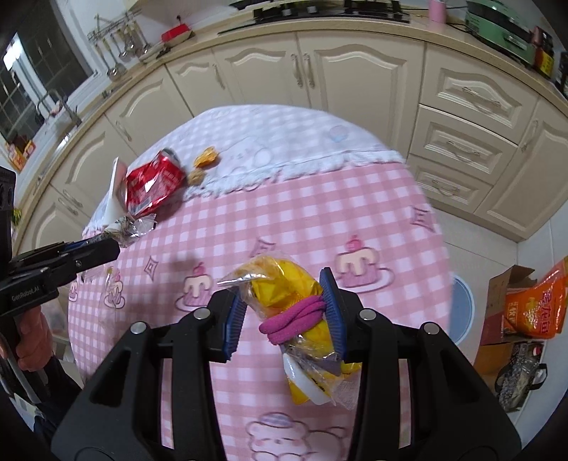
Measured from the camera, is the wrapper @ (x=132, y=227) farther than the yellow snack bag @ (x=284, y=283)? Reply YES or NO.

YES

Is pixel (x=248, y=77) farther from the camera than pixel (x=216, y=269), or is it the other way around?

pixel (x=248, y=77)

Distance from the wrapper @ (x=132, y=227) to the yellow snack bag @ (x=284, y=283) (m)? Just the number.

0.15

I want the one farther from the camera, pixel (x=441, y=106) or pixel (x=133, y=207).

pixel (x=441, y=106)

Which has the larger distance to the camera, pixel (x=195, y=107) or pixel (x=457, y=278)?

pixel (x=195, y=107)

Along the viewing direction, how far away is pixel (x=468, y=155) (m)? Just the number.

0.56

